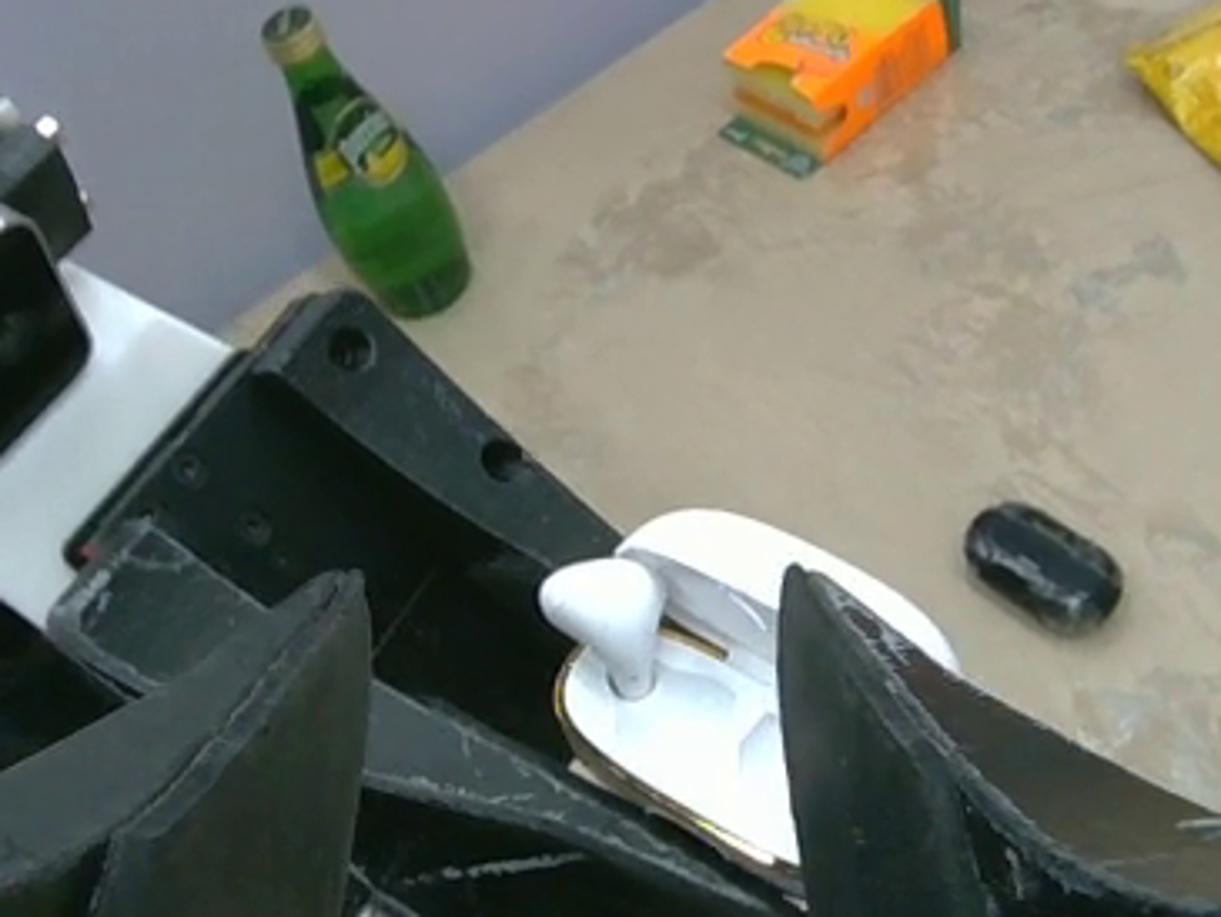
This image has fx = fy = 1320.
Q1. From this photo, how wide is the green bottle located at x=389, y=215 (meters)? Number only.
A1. 0.056

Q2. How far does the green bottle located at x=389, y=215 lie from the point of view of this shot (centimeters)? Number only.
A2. 68.8

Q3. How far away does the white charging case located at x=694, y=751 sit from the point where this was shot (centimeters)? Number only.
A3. 18.5

